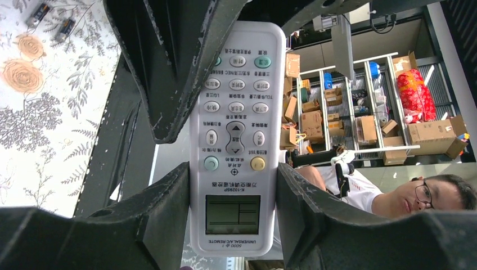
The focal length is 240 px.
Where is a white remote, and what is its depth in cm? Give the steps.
Location: (235, 115)
Endpoints: (227, 255), (242, 21)
Apparent size = sqrt((242 - 227)**2 + (255 - 21)**2) = 234 px
Physical size ~ 12.8 cm
Depth = focal length * physical size / apparent size = 240 * 12.8 / 234 = 13.1 cm
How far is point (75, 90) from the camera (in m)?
0.349
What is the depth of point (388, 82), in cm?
378.0
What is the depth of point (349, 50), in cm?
89.8
